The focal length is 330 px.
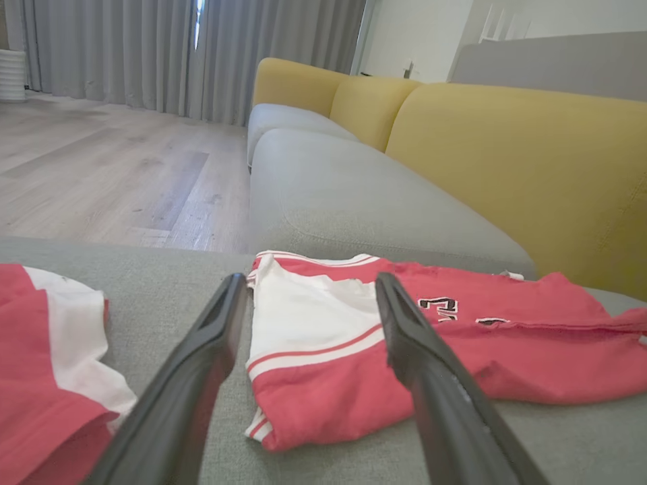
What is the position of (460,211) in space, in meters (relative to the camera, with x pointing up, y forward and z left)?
(0.072, 0.800, -0.325)

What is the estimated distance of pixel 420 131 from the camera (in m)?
1.32

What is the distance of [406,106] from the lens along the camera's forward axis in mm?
1476

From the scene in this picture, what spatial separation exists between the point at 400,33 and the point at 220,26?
66.06 inches

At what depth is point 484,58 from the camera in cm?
149.8

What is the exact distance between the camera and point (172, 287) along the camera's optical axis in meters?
0.27

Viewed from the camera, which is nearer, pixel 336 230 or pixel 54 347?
pixel 54 347

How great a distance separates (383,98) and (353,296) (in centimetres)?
160.1

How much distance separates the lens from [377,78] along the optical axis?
75.73 inches

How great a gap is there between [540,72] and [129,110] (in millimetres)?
3069

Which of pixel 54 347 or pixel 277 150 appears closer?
pixel 54 347

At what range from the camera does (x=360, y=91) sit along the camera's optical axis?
202.7 cm

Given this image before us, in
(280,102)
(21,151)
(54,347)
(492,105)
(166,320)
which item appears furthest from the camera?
(280,102)

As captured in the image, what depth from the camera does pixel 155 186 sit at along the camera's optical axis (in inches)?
56.65

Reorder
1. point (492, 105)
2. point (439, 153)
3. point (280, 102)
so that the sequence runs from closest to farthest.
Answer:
point (492, 105) < point (439, 153) < point (280, 102)

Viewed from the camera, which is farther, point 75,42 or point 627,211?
point 75,42

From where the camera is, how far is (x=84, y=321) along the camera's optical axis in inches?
6.87

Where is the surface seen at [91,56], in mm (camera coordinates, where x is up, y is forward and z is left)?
(1669, 2833, 2069)

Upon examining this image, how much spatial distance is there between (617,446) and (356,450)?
0.612 ft

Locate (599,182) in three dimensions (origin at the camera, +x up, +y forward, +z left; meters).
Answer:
(0.114, 0.642, -0.529)

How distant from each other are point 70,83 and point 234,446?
3853 millimetres

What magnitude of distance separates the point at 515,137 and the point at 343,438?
914mm

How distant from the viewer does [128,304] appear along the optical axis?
0.774 feet
